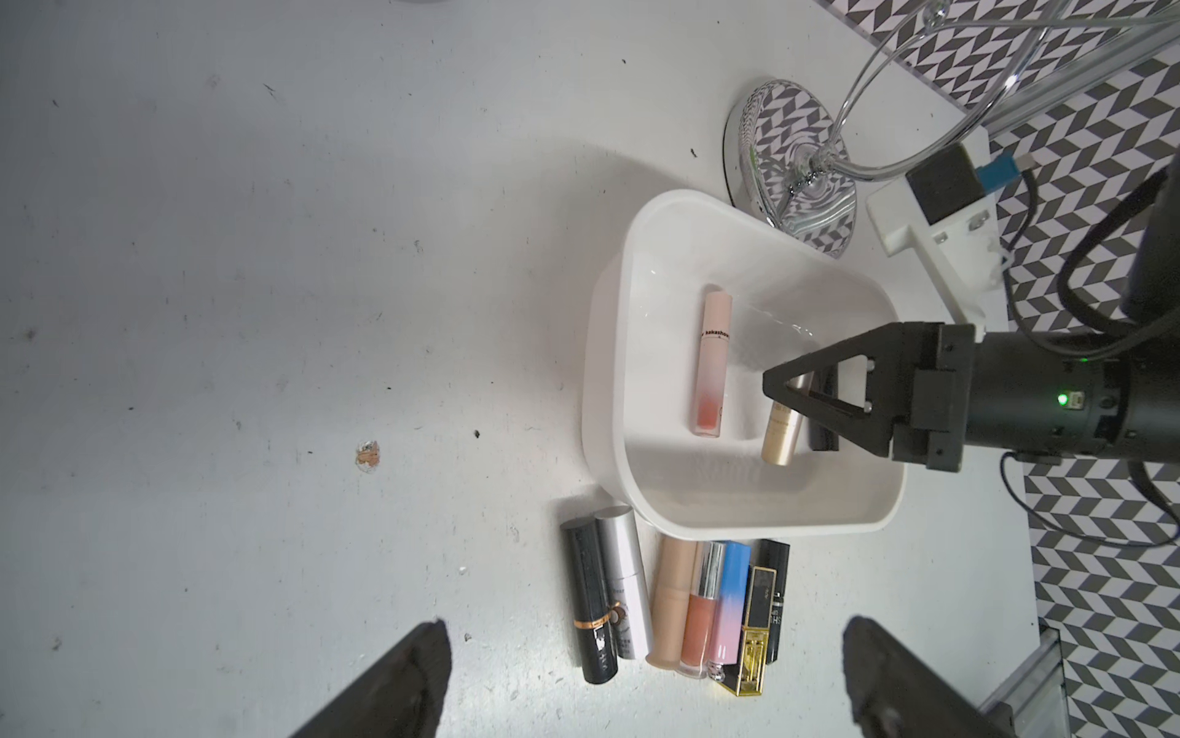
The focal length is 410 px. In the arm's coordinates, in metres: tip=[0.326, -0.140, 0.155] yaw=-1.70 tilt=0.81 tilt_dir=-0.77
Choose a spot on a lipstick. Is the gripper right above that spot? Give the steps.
Lipstick: pixel (592, 606)
Where the gripper would land: (482, 536)
Offset right in the image ≈ 0.056 m
Offset up in the image ≈ -0.036 m
Image right, in the arm's axes = (cos(yaw), sin(yaw)) = (cos(-1.70), sin(-1.70)) = (-0.129, -0.992)
Image up, in the arm's axes = (-sin(yaw), cos(yaw)) = (0.992, -0.129)
Move = offset right · image right + offset up · image up = 0.056 · (-0.129, -0.992) + (-0.036) · (0.992, -0.129) = (-0.043, -0.051) m
Target = tip + move = (0.326, -0.140) + (-0.043, -0.051) = (0.283, -0.191) m
Distance to move = √((-0.043)² + (-0.051)²) = 0.067 m
Lined up (within 0.02 m)? 0.067 ≥ 0.02, so no
